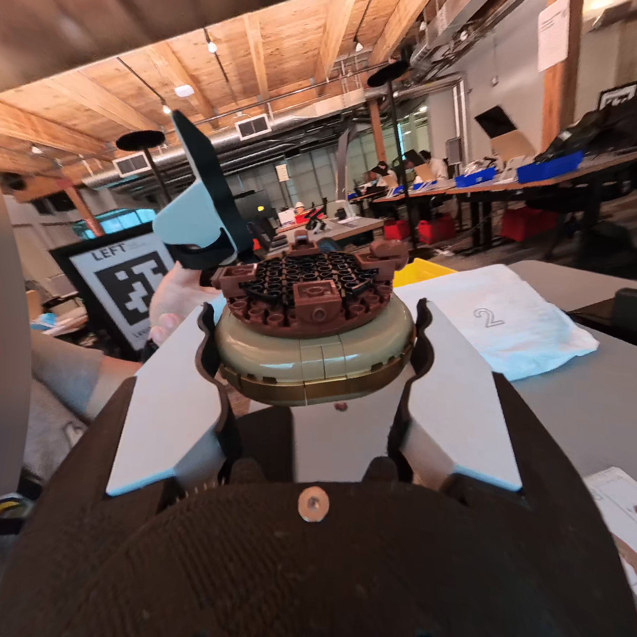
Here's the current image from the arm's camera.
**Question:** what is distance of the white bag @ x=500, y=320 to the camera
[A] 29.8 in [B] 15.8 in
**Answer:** B

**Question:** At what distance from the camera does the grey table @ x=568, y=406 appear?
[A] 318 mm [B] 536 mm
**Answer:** A

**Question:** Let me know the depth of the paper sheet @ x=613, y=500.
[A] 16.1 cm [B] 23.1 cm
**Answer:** B

